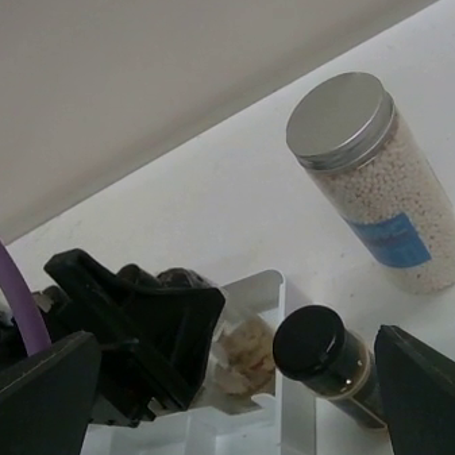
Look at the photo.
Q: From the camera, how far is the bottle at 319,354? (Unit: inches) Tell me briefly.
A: Approximately 10.2 inches.
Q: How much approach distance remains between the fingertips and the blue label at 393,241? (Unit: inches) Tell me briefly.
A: Looks like 5.3 inches.
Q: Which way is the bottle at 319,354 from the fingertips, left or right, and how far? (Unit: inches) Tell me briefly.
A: Close to 1.5 inches to the right.
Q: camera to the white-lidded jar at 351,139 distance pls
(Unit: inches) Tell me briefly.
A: Looks like 10.2 inches.
